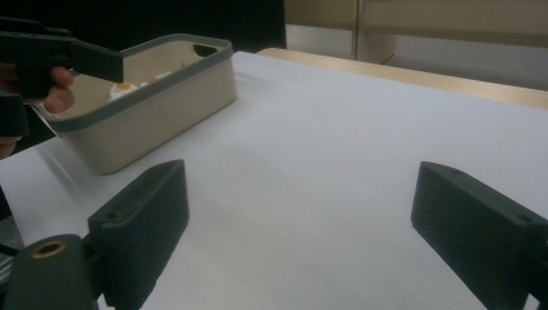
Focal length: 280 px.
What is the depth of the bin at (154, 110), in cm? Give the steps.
True size ~ 25.0 cm
Edge pixels: (68, 142), (231, 44)
Apparent size = sqrt((231 - 68)**2 + (142 - 44)**2) = 190 px
Distance from the camera = focal length * true size / apparent size = 280 * 25.0 / 190 = 36.8 cm
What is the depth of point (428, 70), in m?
1.847
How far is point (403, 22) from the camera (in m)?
1.459
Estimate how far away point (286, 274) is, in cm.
22.1
